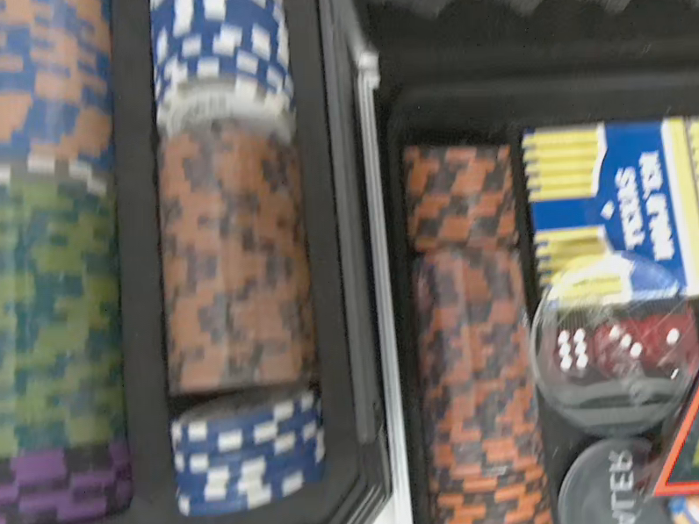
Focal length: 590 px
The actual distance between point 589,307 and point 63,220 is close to 6.3 inches.
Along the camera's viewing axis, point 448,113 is 8.1 inches out.
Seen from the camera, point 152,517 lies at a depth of 6.8 inches.
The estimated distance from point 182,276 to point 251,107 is 1.9 inches.
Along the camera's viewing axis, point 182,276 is 6.7 inches out.
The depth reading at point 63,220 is 6.9 inches.
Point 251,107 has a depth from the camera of 7.0 inches.
